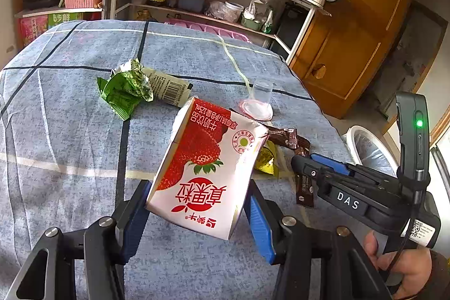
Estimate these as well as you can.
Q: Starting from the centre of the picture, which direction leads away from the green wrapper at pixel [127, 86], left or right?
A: Right
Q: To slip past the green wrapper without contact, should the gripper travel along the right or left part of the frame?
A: Right
